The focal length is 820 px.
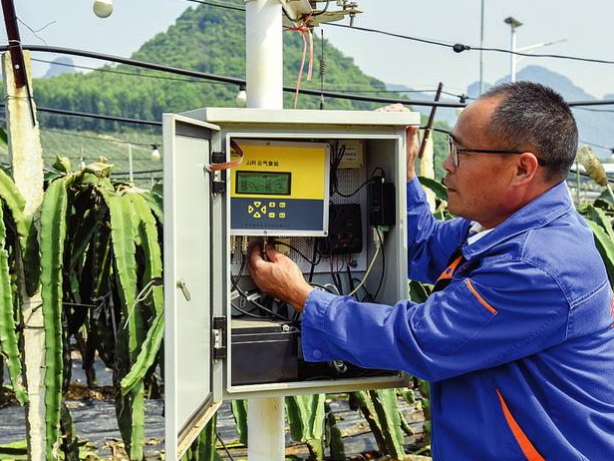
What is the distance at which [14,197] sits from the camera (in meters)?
3.39

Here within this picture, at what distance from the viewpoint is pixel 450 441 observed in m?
2.16

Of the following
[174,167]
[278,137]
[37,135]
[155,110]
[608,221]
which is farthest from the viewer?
[155,110]

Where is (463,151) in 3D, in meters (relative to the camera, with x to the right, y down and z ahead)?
(0.42, -0.21, 2.20)

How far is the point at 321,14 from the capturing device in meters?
2.59

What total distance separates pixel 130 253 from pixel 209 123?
4.01 ft

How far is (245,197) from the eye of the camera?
256 centimetres

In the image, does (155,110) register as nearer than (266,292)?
No

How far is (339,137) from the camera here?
2445 millimetres

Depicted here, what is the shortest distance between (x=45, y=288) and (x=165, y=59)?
55.9 meters

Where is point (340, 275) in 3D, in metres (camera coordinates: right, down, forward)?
(0.11, 0.16, 2.82)

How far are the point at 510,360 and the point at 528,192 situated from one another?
453mm

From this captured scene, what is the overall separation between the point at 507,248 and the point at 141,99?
42.1 meters

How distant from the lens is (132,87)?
4493cm

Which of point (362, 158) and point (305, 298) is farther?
point (362, 158)

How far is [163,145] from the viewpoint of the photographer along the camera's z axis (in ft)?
6.40

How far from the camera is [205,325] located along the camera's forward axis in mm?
2326

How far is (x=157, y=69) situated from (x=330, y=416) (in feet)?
8.65

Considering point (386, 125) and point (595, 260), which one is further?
point (386, 125)

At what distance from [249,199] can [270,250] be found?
18 cm

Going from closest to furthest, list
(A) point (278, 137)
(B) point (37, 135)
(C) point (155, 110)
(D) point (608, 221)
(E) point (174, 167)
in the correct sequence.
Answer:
(E) point (174, 167)
(A) point (278, 137)
(B) point (37, 135)
(D) point (608, 221)
(C) point (155, 110)

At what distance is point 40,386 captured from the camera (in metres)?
3.44

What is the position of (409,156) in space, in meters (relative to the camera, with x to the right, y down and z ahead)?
(0.33, -0.24, 2.68)
